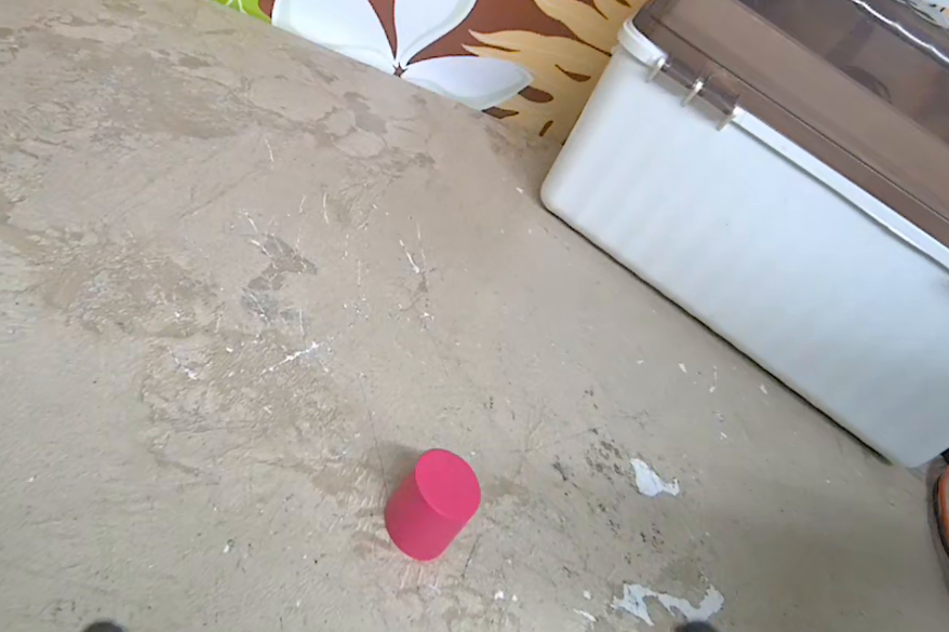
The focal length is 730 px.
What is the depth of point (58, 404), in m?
0.276
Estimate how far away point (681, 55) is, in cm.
44.9
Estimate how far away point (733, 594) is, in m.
0.357
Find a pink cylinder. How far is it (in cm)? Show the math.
Location: (437, 499)
Edges: (396, 546), (466, 462)
Span in the image = sqrt((466 - 396)**2 + (546 - 462)**2) = 109 px
True span ~ 4.2 cm
Distance from the camera = focal length * true span / span in the image = 730 * 4.2 / 109 = 28.1 cm
